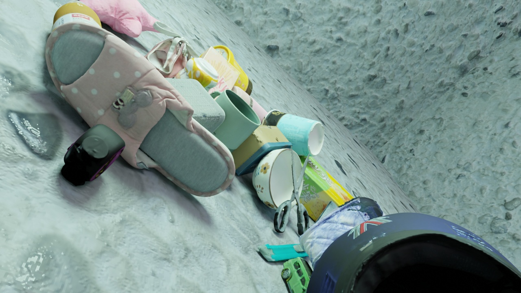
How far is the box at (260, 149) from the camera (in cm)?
73.9
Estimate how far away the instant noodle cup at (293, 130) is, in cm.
85.3
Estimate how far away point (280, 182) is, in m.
0.66
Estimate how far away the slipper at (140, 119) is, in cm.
45.1
